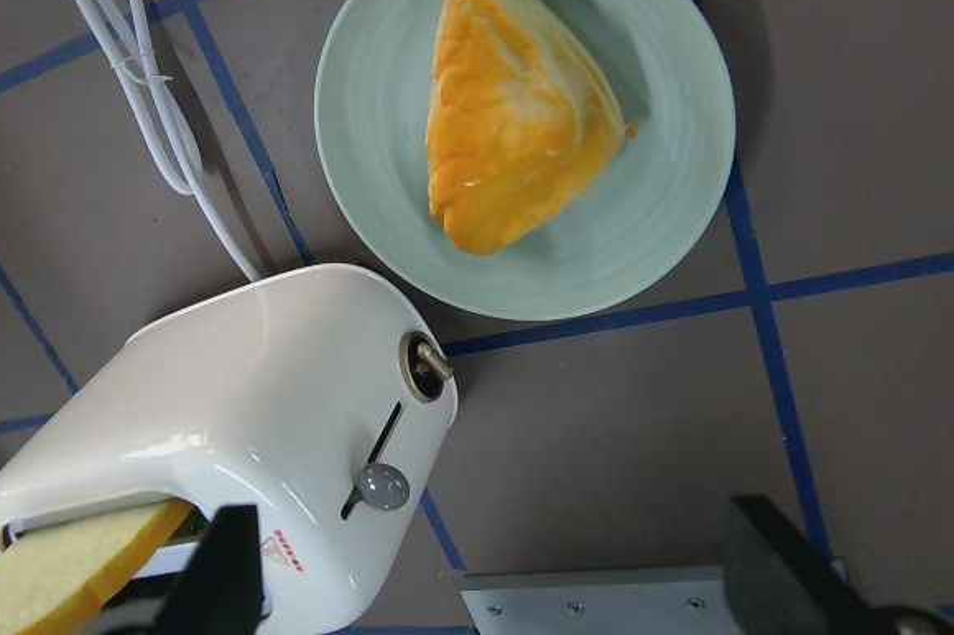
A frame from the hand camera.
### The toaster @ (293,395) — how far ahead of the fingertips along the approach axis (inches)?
7.0

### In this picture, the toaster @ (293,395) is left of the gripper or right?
left

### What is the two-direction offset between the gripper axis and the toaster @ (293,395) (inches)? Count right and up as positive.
[-2.9, -1.1]

